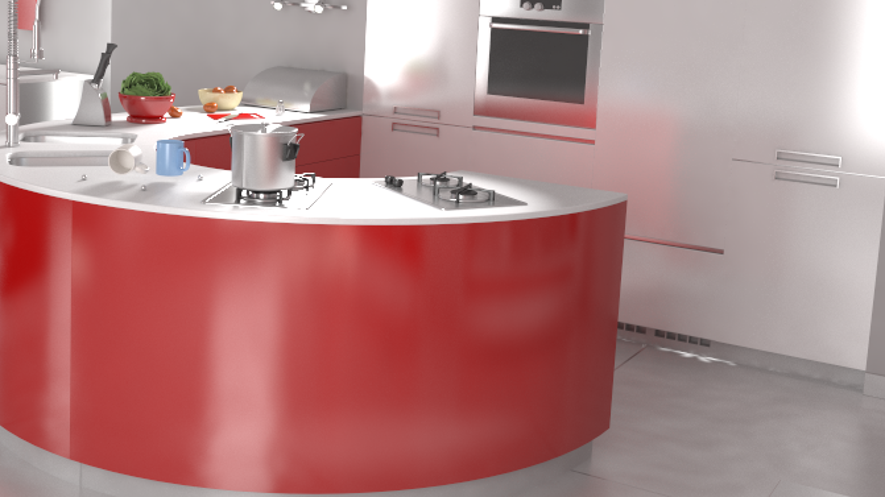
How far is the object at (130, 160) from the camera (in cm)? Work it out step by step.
Edge pixels: (109, 166), (148, 166)
True size ≈ 11.8 cm
Apparent size = 148 - 109 = 39 px
Focal length ≈ 1170 px
Distance = focal length · true size / apparent size = 1170 · 11.8 / 39 = 354.0 cm
